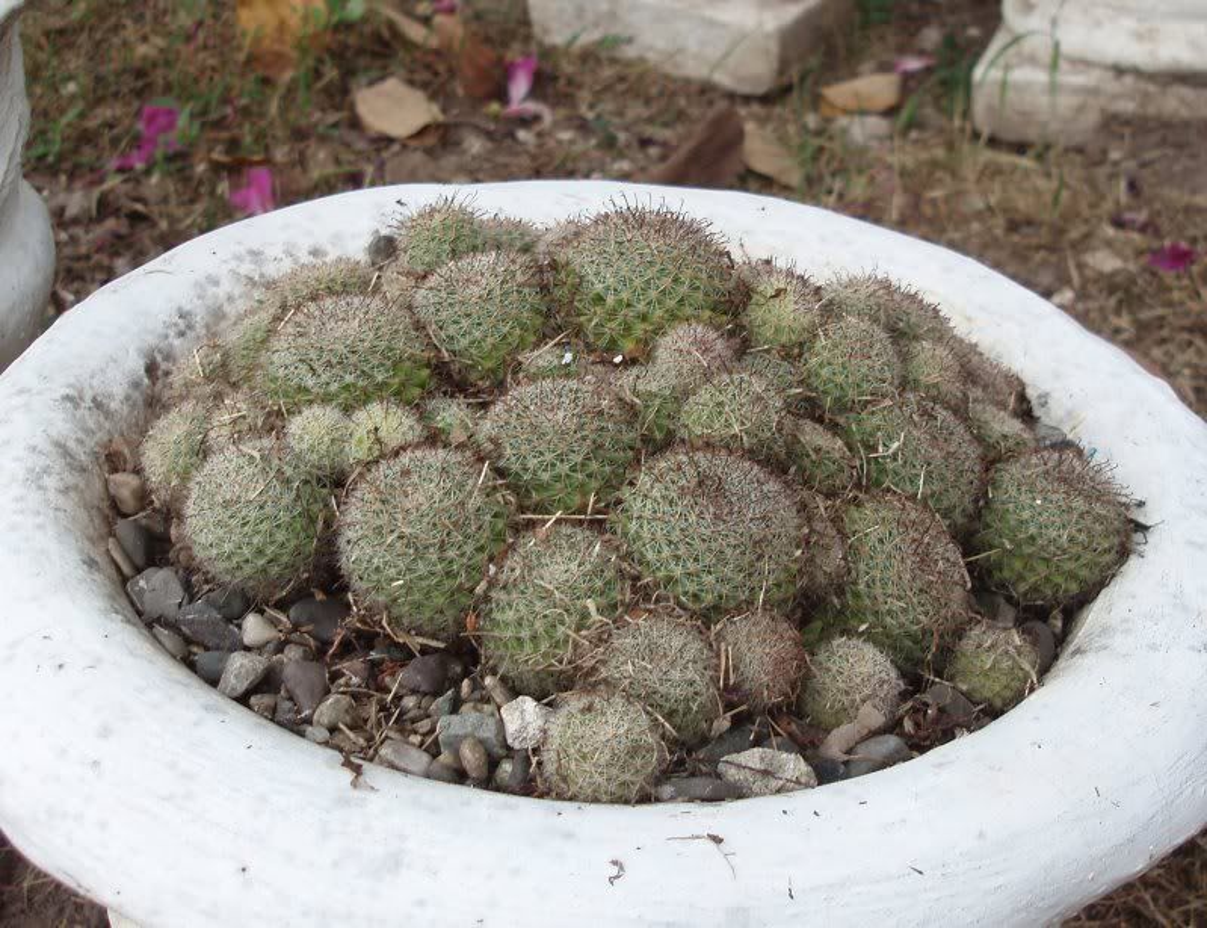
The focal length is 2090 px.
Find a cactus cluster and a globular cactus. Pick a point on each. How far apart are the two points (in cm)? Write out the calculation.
Cactus cluster: at (632, 479), depth ≈ 76.1 cm
Globular cactus: at (420, 538), depth ≈ 73.6 cm
Offset across the image ≈ 7.8 cm
Depth offset = 76.1 - 73.6 = 2.5 cm
Straight-line distance = sqrt(offset across the image^2 + depth offset^2) = sqrt(7.8^2 + 2.5^2) = 8.2 cm
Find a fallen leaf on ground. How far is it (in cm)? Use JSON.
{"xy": [706, 153], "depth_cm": 143.6}
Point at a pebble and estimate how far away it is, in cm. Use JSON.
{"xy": [766, 771], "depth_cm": 70.9}
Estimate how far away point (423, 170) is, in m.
1.50
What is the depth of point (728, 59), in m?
1.59
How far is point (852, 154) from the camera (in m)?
1.54
